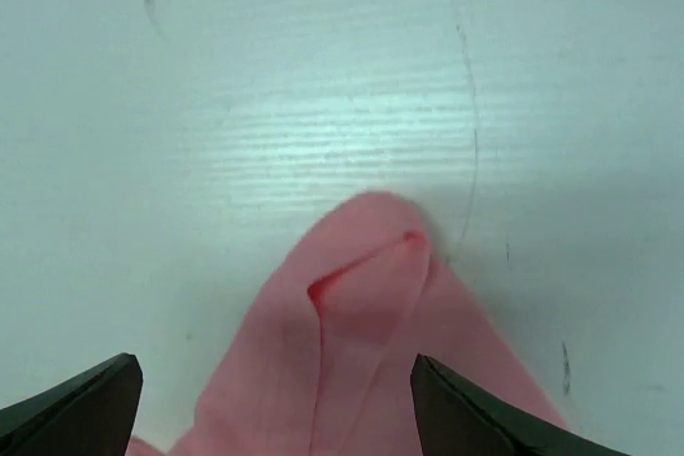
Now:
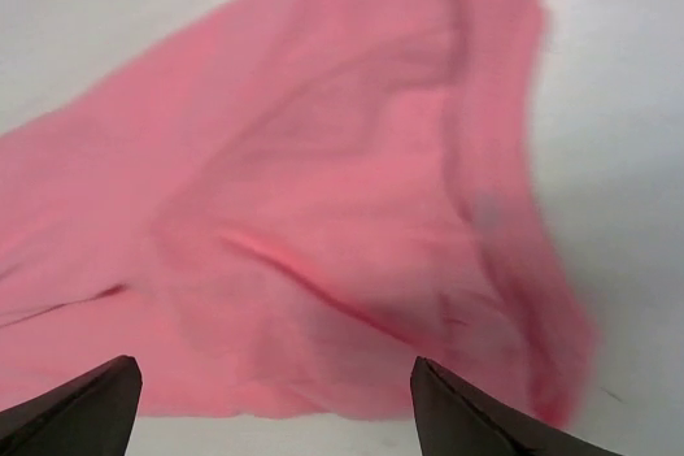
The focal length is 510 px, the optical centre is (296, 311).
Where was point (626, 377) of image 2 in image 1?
out of view
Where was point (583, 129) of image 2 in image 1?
out of view
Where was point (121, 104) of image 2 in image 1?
out of view
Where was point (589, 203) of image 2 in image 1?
out of view
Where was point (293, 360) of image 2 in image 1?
out of view
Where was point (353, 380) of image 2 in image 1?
out of view
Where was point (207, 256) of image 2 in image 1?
out of view
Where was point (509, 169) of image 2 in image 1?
out of view
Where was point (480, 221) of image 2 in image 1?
out of view
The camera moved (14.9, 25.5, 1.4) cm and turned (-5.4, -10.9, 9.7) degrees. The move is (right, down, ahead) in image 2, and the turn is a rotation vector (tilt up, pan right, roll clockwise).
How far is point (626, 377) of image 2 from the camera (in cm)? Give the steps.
Match in image 1: out of view, so can't triangulate
Estimated depth ≈ 23.3 cm
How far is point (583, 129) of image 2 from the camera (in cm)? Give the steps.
Match in image 1: out of view, so can't triangulate
Estimated depth ≈ 20.4 cm
